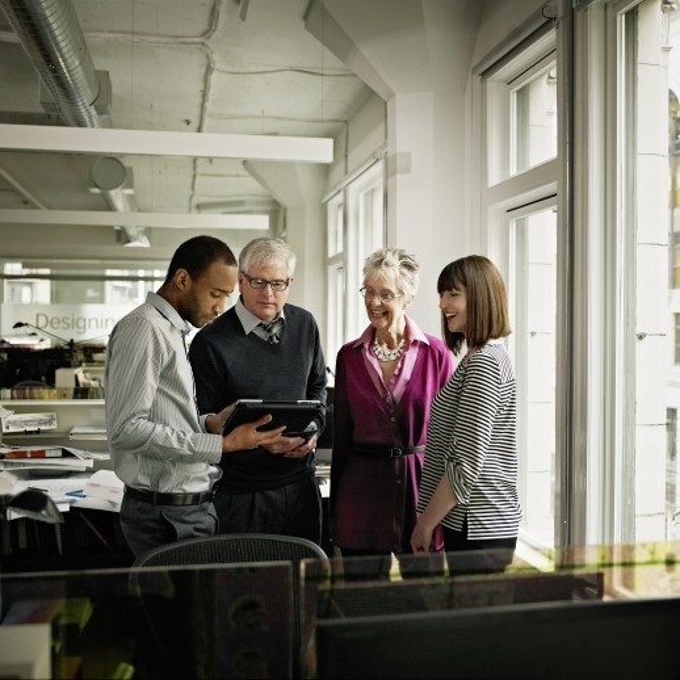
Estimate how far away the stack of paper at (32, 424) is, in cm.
427.3
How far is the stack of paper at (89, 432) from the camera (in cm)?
433.6
